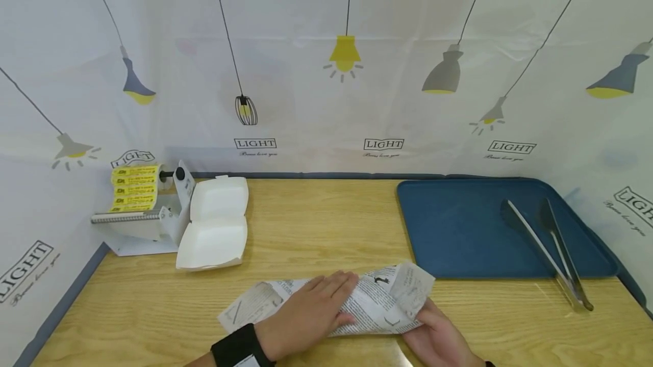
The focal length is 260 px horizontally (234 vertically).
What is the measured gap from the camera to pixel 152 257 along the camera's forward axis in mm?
518

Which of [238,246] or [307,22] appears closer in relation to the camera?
[307,22]

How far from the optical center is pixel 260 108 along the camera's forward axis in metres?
0.512

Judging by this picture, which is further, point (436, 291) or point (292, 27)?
point (436, 291)

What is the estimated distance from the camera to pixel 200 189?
59.0 centimetres

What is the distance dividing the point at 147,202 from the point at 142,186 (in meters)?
0.038

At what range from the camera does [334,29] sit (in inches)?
15.76

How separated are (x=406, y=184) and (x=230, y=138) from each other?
435mm

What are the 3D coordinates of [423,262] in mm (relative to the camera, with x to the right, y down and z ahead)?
(190, 171, 500)

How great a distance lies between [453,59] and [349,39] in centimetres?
18.7

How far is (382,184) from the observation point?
0.651m

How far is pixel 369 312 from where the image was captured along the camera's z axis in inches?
15.11

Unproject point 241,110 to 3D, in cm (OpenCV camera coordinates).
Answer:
(-16.9, -16.4, 51.3)

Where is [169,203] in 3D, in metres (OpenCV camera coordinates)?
(-0.374, 0.052, 0.611)

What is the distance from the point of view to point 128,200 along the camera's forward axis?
1.635ft

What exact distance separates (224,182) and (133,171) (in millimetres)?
175

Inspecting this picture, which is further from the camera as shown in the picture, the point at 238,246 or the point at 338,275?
the point at 238,246

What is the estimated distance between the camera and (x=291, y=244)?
53.2 centimetres

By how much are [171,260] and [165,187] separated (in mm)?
170

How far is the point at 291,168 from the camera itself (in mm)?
650

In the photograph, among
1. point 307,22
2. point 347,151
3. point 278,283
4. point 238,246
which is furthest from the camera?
point 347,151

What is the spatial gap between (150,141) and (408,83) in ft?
1.784

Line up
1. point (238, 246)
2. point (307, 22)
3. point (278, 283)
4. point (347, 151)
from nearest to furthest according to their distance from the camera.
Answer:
point (307, 22) → point (278, 283) → point (238, 246) → point (347, 151)
